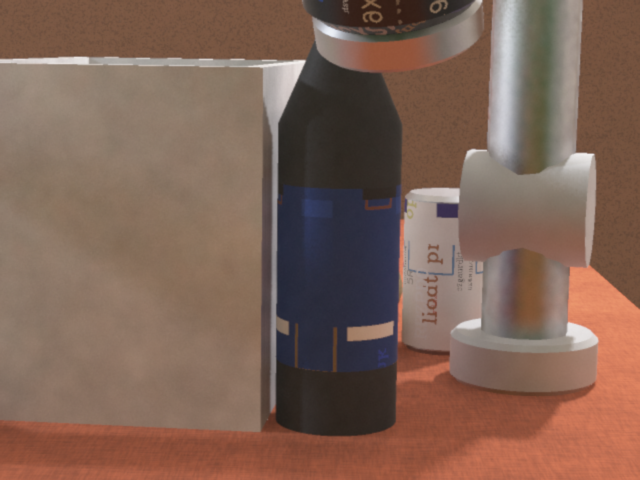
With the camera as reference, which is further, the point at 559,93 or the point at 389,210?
the point at 559,93

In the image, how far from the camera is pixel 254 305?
2.627 feet

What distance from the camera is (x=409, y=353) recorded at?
1.02 meters

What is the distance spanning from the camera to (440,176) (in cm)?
334.6

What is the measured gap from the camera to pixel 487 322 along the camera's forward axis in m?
0.93

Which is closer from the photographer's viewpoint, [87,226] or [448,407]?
[87,226]

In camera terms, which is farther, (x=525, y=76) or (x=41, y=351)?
(x=525, y=76)

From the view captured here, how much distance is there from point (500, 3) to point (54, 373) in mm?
384

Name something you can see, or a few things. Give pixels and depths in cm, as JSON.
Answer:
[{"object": "can", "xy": [436, 272], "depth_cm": 100.6}]

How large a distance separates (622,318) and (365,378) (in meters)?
0.43

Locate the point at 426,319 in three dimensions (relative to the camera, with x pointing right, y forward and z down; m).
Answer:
(0.081, 1.014, 0.060)

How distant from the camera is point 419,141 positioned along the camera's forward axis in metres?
3.34

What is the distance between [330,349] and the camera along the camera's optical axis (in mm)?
797

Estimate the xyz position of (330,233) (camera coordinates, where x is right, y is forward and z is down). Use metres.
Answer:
(0.006, 0.787, -0.004)

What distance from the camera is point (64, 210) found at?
0.81m

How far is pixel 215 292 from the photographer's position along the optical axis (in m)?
0.80

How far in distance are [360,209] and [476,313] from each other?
0.26 metres

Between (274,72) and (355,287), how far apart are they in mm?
144
